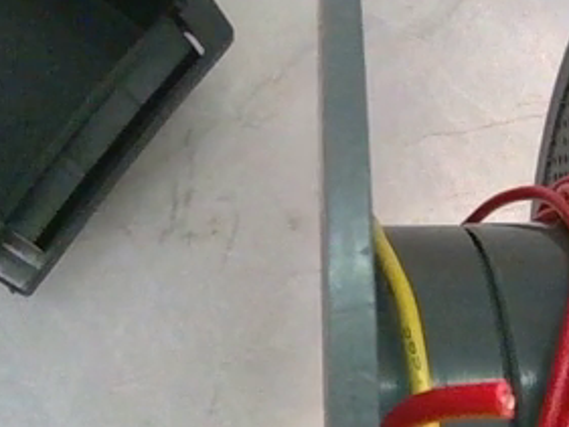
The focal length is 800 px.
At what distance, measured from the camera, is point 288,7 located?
13.09 inches

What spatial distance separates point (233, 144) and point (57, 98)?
6.9 cm

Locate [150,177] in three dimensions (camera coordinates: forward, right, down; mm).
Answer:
(312, -51, -14)

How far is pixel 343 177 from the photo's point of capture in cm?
6.1

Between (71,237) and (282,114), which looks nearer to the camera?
(71,237)

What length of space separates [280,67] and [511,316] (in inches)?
8.94

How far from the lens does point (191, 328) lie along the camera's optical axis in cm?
30.1

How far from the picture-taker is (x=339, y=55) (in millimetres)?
67

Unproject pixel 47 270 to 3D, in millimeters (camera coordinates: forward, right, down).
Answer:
(275, -79, 19)

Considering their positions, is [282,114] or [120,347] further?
[282,114]

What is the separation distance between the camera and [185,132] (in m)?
0.317

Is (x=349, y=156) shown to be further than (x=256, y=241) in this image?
No

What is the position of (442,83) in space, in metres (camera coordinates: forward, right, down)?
(0.331, 0.067, -0.055)

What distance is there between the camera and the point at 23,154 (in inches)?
12.07

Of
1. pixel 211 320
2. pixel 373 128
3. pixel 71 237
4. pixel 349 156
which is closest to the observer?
pixel 349 156

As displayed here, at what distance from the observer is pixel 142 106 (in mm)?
284

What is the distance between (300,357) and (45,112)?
135mm

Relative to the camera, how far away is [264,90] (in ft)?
1.063

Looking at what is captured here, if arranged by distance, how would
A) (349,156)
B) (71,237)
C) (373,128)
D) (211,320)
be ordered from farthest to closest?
(373,128), (211,320), (71,237), (349,156)

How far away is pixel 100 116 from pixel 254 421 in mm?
123

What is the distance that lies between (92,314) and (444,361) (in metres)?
0.212

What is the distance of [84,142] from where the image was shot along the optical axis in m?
0.272

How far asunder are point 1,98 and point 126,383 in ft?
0.388
